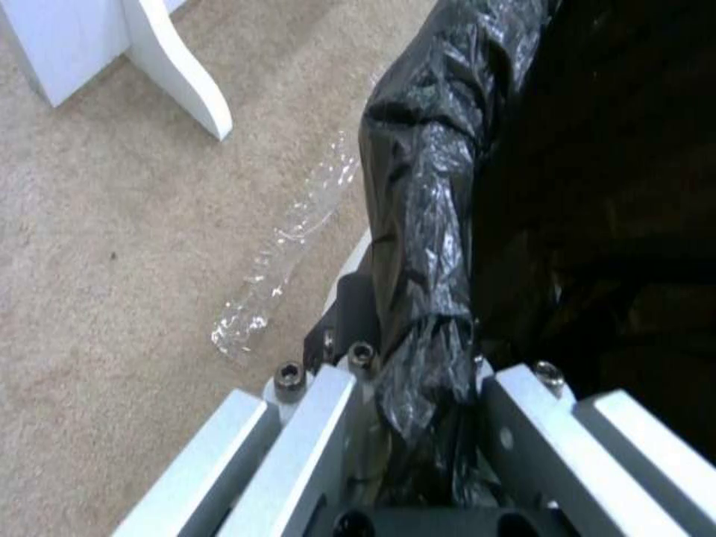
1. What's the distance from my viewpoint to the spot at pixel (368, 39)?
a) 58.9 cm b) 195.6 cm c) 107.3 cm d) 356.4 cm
a
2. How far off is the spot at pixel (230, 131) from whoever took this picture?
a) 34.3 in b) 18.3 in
b
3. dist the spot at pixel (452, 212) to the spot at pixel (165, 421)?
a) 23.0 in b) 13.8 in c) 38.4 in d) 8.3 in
b
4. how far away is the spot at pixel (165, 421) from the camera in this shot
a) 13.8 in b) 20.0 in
a
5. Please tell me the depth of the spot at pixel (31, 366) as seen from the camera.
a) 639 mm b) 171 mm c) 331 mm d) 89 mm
c
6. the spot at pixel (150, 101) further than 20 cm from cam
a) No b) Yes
b
